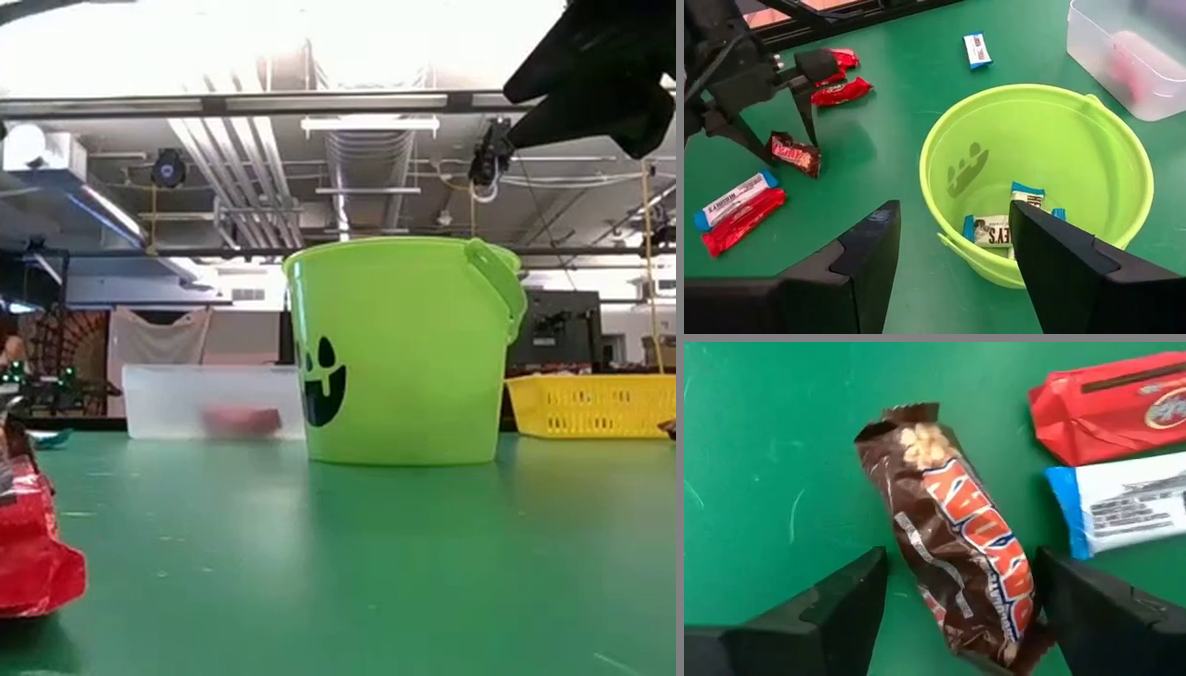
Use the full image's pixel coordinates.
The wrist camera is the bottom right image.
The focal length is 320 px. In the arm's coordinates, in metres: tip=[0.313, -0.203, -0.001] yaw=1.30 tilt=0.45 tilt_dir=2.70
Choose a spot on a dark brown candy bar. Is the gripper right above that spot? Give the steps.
Dark brown candy bar: at (960, 560)
Spot straight below the gripper: (962, 559)
Error right in the picture ≈ -0.004 m
Error up in the picture ≈ 0.001 m
Picture right, in the arm's axes = (cos(yaw), sin(yaw)) = (cos(1.30), sin(1.30)) = (0.267, 0.964)
Picture up, in the arm's axes = (-sin(yaw), cos(yaw)) = (-0.964, 0.267)
Move = error right × picture right + error up × picture up = -0.004 × (0.267, 0.964) + 0.001 × (-0.964, 0.267) = (-0.002, -0.004) m
Goal = tip + move = (0.313, -0.203) + (-0.002, -0.004) = (0.311, -0.207) m
Length of the move = √((-0.002)² + (-0.004)²) = 0.004 m
Lined up (within 0.02 m)? 0.004 < 0.02, so yes
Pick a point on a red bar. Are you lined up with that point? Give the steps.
Red bar: at (1135, 409)
Spot straight below the gripper: (962, 559)
Error right in the picture ≈ 0.058 m
Error up in the picture ≈ 0.051 m
Picture right, in the arm's axes = (cos(yaw), sin(yaw)) = (cos(1.30), sin(1.30)) = (0.267, 0.964)
Picture up, in the arm's axes = (-sin(yaw), cos(yaw)) = (-0.964, 0.267)
Move = error right × picture right + error up × picture up = 0.058 × (0.267, 0.964) + 0.051 × (-0.964, 0.267) = (-0.034, 0.070) m
Goal = tip + move = (0.313, -0.203) + (-0.034, 0.070) = (0.279, -0.133) m
Length of the move = √((-0.034)² + 0.070²) = 0.078 m
Lined up (within 0.02 m)? 0.078 ≥ 0.02, so no
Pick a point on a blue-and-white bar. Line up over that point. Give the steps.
Blue-and-white bar: at (1154, 502)
Spot straight below the gripper: (962, 559)
Error right in the picture ≈ 0.065 m
Error up in the picture ≈ 0.019 m
Picture right, in the arm's axes = (cos(yaw), sin(yaw)) = (cos(1.30), sin(1.30)) = (0.267, 0.964)
Picture up, in the arm's axes = (-sin(yaw), cos(yaw)) = (-0.964, 0.267)
Move = error right × picture right + error up × picture up = 0.065 × (0.267, 0.964) + 0.019 × (-0.964, 0.267) = (-0.001, 0.068) m
Goal = tip + move = (0.313, -0.203) + (-0.001, 0.068) = (0.312, -0.135) m
Length of the move = √((-0.001)² + 0.068²) = 0.068 m
Lined up before moving (within 0.02 m)? 0.068 ≥ 0.02, so no
